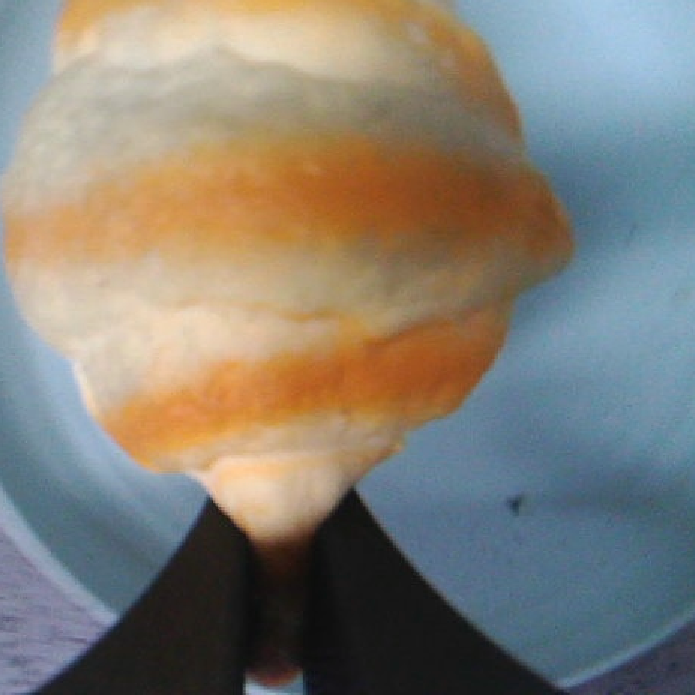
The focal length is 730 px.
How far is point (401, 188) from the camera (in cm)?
9.4
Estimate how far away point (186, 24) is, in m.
0.10
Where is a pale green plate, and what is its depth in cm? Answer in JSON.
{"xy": [640, 425], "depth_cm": 17.8}
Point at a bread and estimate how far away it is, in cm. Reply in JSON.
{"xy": [281, 231], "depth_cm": 9.0}
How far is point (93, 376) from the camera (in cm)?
10.4
